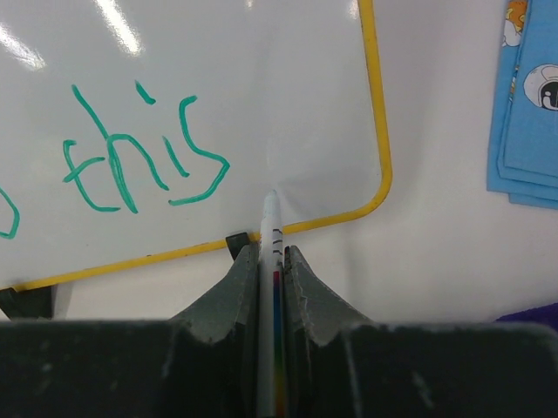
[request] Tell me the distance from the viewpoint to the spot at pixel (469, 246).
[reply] ~23.0 cm
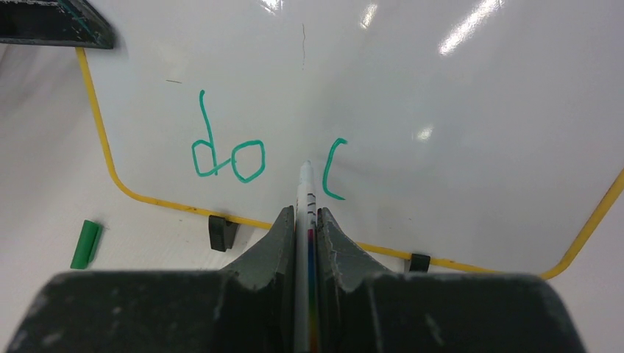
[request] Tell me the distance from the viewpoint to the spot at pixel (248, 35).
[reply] ~18.6 cm
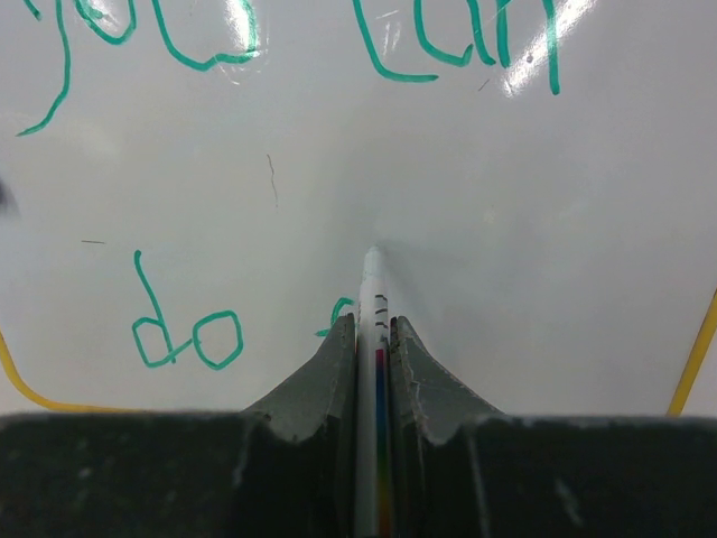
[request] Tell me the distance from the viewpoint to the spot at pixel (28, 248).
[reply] ~23.2 cm
